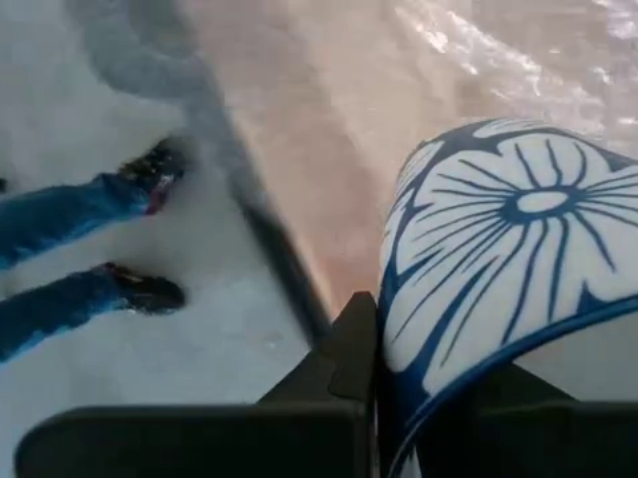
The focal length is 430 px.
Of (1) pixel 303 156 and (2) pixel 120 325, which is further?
(2) pixel 120 325

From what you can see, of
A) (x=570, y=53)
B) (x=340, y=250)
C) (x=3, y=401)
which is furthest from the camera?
(x=3, y=401)

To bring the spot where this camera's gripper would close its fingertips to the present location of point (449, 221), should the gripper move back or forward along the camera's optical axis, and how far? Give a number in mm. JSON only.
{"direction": "back", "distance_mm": 21}

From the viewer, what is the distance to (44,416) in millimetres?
1430

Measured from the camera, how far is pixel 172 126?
1.156 m

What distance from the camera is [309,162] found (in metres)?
0.218

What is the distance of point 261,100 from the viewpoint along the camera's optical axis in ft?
0.729

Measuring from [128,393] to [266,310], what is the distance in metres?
0.536

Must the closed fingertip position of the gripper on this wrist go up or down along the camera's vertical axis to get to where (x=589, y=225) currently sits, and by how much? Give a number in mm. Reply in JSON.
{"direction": "up", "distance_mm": 21}

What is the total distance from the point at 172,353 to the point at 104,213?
0.438 meters

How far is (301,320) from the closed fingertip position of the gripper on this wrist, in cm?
12.8

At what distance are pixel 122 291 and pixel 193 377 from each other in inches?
11.88

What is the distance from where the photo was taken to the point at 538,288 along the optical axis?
2.35 inches

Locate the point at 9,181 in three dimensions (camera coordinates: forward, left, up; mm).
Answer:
(1382, 941, 177)

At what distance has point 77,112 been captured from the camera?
4.143ft

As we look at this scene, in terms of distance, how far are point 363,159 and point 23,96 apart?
1478 millimetres

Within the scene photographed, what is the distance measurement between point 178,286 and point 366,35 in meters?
1.098

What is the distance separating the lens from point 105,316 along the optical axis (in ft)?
4.245

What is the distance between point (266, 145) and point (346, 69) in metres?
0.055

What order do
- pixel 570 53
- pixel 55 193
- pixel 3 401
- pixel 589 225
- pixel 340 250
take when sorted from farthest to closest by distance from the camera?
pixel 3 401 → pixel 55 193 → pixel 340 250 → pixel 570 53 → pixel 589 225

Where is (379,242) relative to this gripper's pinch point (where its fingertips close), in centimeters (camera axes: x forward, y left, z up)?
(10.2, -1.1, 1.7)

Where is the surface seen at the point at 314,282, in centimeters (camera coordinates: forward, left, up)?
(22.5, 0.2, -2.2)

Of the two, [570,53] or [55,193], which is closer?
[570,53]

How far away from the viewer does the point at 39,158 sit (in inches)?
52.43

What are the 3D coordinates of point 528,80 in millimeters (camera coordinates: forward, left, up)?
(179, -90, 68)

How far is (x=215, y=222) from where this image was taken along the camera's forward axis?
3.736 ft
